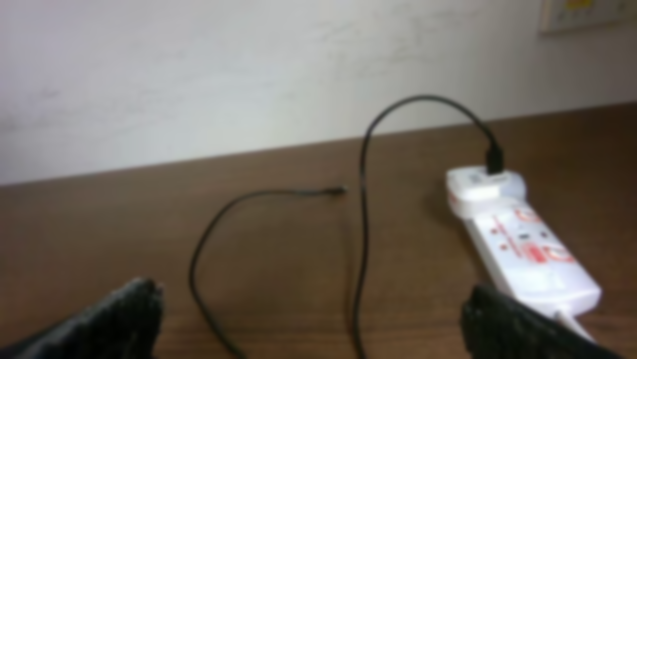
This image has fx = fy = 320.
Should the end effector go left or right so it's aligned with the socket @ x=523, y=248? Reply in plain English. That's right.
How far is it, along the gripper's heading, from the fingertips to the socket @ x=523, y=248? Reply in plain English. About 16.3 centimetres, forward only.
